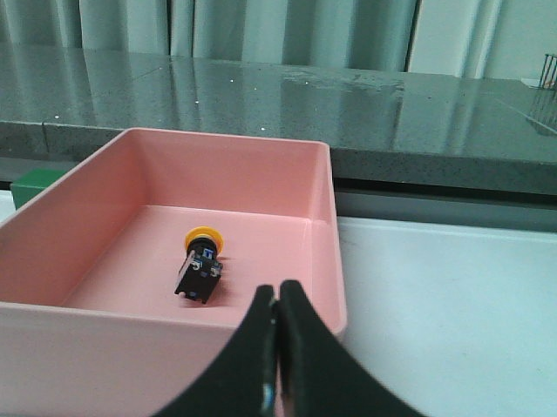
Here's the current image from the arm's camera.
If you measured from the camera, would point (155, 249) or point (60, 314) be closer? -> Point (60, 314).
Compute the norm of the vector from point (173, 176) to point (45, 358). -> 31 centimetres.
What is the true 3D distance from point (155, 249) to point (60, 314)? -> 23 centimetres.
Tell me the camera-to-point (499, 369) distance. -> 35 centimetres.
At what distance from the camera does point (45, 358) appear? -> 24 centimetres.
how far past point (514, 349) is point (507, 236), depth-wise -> 17 centimetres.
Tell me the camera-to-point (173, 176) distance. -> 52 centimetres.
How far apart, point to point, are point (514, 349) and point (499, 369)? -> 3 centimetres.
